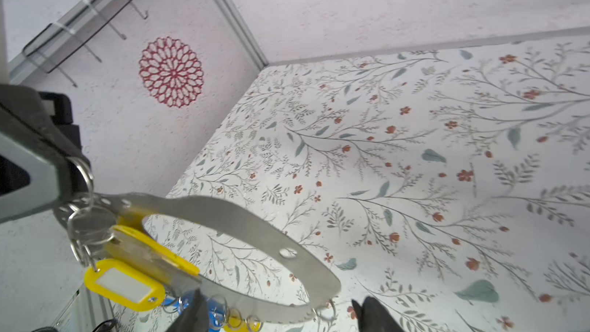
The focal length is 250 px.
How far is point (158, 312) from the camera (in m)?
0.44
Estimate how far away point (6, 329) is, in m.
0.55
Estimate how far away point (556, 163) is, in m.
0.26
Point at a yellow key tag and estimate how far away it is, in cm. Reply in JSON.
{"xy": [118, 281], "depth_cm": 14.0}
